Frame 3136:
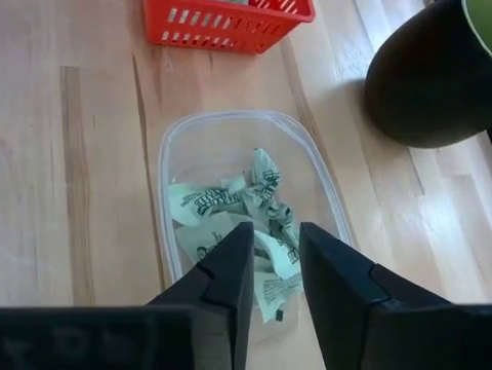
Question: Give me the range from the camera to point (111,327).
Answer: roughly 3.6 centimetres

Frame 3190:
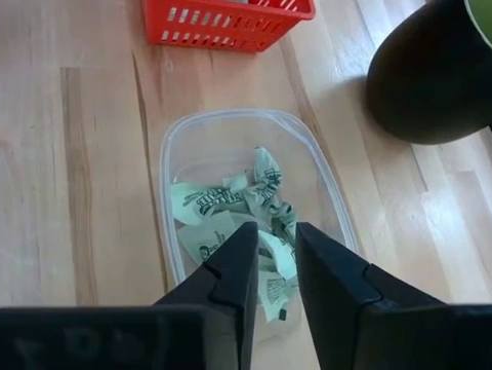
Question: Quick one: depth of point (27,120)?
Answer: roughly 18.8 centimetres

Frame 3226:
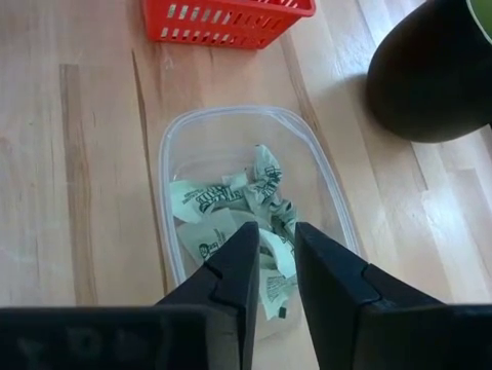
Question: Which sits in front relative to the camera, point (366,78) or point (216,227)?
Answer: point (216,227)

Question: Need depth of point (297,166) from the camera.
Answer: roughly 24.4 centimetres

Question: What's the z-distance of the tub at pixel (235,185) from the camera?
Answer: roughly 21.1 centimetres

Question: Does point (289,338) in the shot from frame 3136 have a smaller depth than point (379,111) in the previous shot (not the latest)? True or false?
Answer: true

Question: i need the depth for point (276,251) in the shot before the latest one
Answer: roughly 17.8 centimetres

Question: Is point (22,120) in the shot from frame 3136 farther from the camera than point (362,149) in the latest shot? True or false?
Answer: false

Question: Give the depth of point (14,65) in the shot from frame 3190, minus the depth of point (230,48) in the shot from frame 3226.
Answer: -6.0 centimetres

